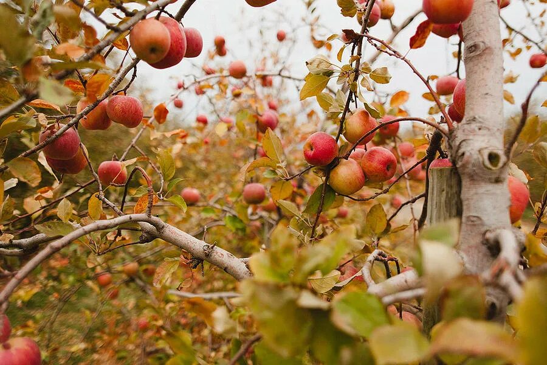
Can you tell me whether the orange leaf at [43, 104] or the green leaf at [358, 313] is closer to the camera? -> the green leaf
I need to know: is the ripe apple at [174, 45] over 120 cm from the camera? -> no
Looking at this photo, what's the depth of the point at [445, 180], in cm? -> 44.5 cm
Say which is nearer to the lens: the point at [496, 188] or the point at [285, 300]. -> the point at [285, 300]
Give the depth of the point at [472, 117] relative to the camera. (Unit: cm) -> 44.3 cm
How far do you reckon the orange leaf at [43, 104] is from the ripe apple at [174, 45], in cm? -> 28.2 cm
